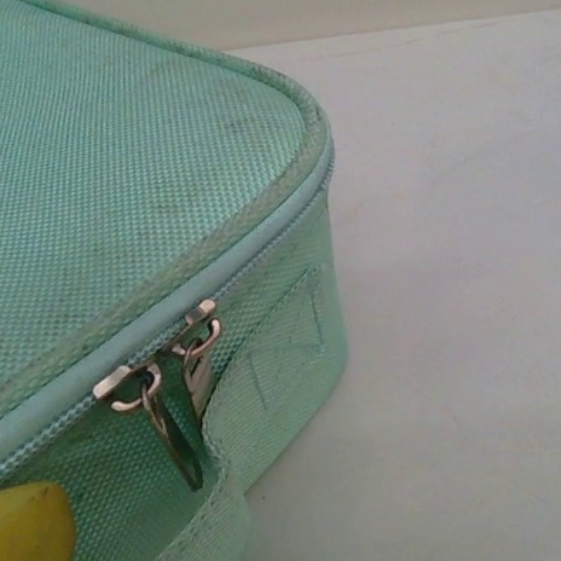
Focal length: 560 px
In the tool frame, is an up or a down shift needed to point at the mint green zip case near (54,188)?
up
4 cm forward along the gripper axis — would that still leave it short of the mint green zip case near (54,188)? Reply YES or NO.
YES
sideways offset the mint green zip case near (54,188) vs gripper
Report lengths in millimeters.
left 67 mm
